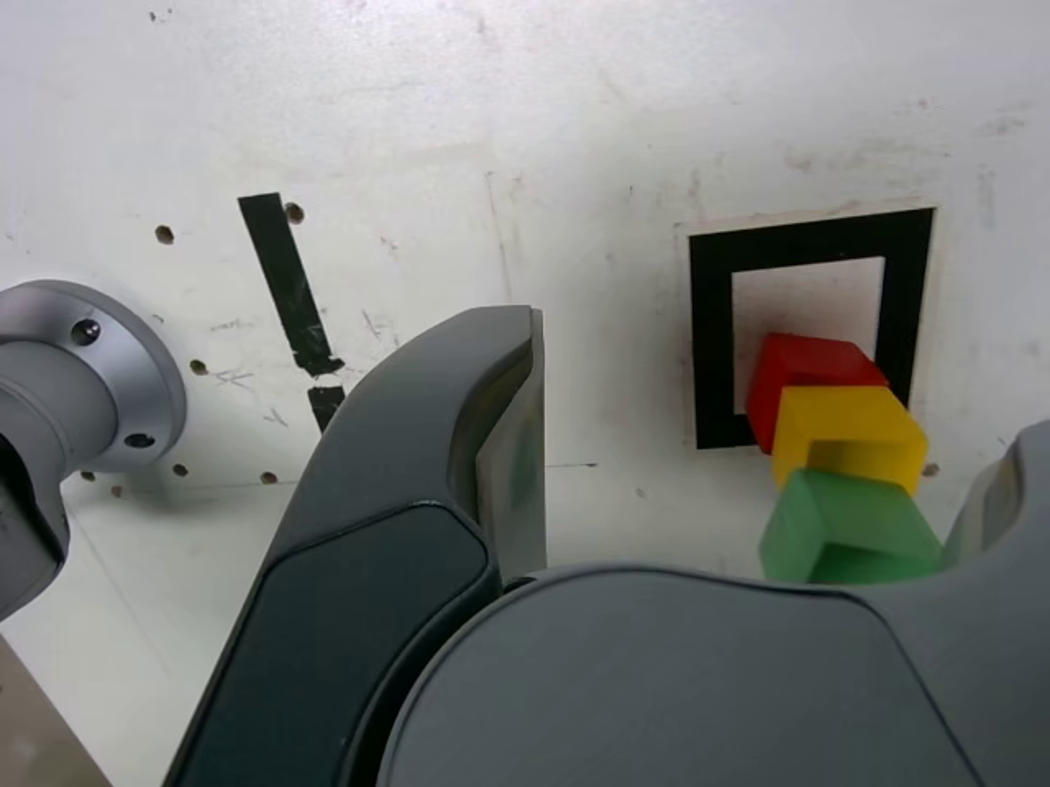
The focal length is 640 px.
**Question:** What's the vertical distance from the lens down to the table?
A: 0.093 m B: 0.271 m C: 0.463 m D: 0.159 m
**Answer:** B: 0.271 m

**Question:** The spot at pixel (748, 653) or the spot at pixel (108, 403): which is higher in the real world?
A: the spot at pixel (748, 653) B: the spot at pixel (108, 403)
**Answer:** A: the spot at pixel (748, 653)

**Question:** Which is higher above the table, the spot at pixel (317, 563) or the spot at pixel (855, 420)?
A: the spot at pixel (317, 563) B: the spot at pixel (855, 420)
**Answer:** A: the spot at pixel (317, 563)

